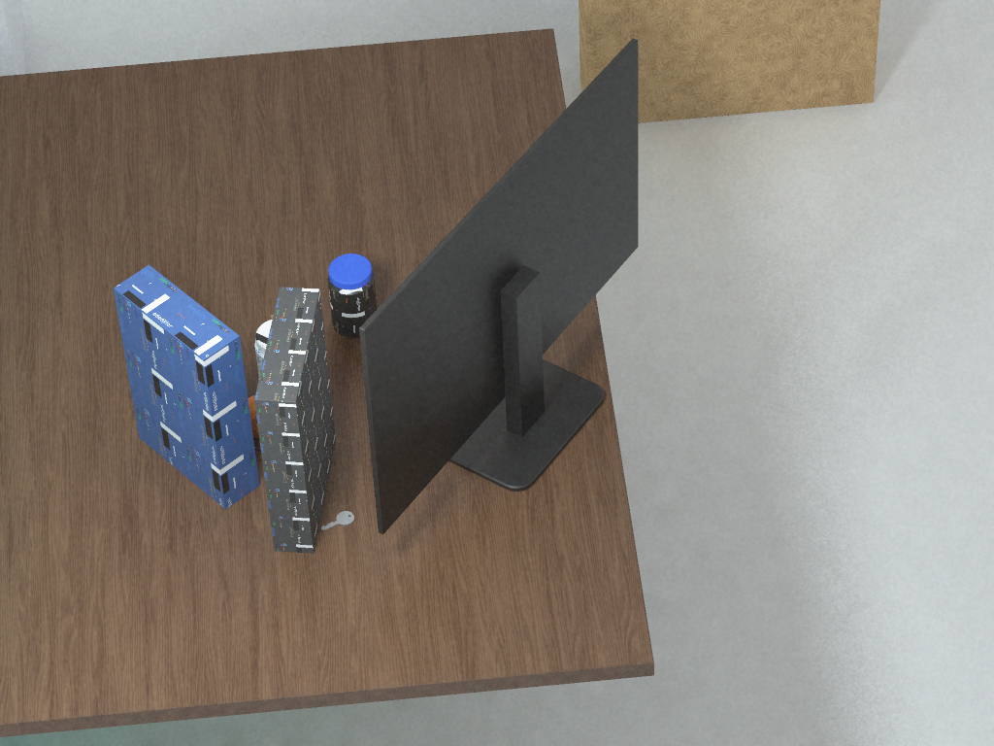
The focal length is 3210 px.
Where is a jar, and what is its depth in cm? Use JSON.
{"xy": [350, 293], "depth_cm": 441.6}
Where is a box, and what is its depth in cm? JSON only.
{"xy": [187, 386], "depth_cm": 415.0}
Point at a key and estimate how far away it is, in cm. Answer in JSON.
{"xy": [341, 521], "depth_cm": 425.6}
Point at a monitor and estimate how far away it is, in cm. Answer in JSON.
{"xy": [506, 308], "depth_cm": 416.7}
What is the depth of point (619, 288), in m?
5.51
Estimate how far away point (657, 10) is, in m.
5.59
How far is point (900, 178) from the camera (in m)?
5.67
